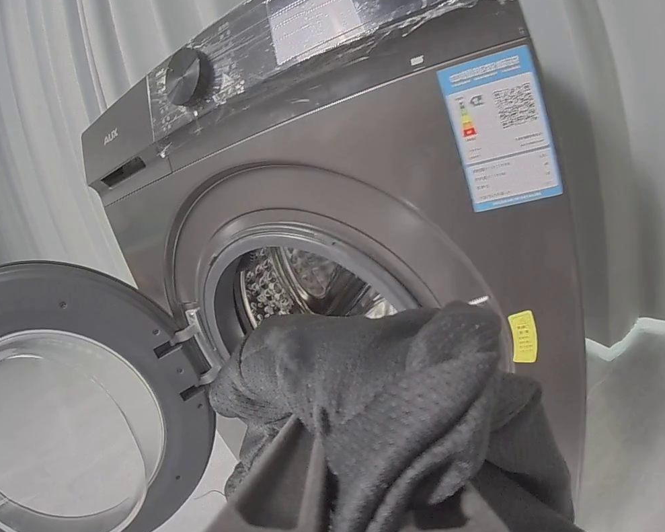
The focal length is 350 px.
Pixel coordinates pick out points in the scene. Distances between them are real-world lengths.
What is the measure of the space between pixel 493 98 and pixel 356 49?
0.360 feet

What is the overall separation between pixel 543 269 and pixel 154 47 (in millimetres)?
1208

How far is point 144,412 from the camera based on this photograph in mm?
460

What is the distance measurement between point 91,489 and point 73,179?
57.20 inches

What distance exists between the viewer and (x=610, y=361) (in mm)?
748

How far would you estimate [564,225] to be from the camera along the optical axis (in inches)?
9.06

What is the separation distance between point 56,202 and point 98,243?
0.41m

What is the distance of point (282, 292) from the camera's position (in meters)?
0.79

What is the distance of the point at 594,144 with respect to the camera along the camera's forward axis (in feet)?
1.91

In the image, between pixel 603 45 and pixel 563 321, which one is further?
pixel 603 45

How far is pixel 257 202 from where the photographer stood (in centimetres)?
36.0

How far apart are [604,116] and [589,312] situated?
495 mm

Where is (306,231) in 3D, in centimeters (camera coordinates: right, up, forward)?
(-2.5, 3.3, 34.3)

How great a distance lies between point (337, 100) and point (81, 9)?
149.5cm

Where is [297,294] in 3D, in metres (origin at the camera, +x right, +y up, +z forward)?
(-0.080, -0.066, 0.809)

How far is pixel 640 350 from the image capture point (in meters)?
0.71

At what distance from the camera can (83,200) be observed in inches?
54.77

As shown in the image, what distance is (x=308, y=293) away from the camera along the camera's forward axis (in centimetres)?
80.3

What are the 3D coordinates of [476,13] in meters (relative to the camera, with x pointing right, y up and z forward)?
(0.099, 0.170, 0.188)

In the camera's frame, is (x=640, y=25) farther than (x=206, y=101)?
Yes

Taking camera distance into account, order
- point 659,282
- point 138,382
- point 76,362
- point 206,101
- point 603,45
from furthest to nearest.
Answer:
point 659,282 > point 603,45 > point 138,382 > point 76,362 > point 206,101

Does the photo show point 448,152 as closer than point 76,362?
Yes

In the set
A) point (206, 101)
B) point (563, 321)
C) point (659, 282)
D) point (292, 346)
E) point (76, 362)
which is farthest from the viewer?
point (659, 282)
